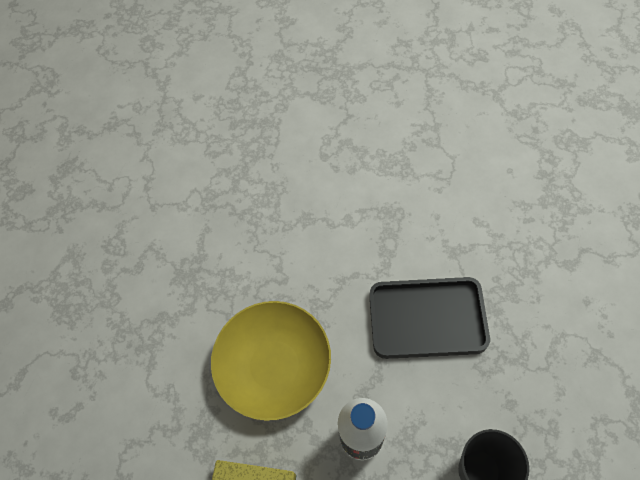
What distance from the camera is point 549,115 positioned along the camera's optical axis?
1116 millimetres

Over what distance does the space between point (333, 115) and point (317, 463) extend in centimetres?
64.0

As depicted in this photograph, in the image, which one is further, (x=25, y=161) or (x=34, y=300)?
(x=25, y=161)

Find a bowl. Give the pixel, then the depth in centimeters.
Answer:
(271, 360), 93.2 centimeters

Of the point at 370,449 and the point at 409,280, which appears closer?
the point at 370,449

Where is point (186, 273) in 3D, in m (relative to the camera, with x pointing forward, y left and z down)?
(1.012, 0.231, 0.058)

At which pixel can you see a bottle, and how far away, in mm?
[362,428], 699 mm

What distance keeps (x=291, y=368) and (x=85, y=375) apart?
1.095 feet

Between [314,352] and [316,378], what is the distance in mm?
43

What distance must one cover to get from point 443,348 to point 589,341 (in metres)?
0.234

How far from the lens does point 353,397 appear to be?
903 millimetres

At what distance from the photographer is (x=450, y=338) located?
36.72 inches

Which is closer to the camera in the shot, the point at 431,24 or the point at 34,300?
the point at 34,300

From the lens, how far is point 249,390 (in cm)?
90.9

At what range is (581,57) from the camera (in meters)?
1.175

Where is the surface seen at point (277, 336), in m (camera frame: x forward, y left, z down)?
(0.948, 0.069, 0.157)

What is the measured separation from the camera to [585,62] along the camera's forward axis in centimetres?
116.8

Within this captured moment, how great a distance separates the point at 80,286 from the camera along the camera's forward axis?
1012 mm

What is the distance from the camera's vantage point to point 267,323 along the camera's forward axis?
3.107 feet
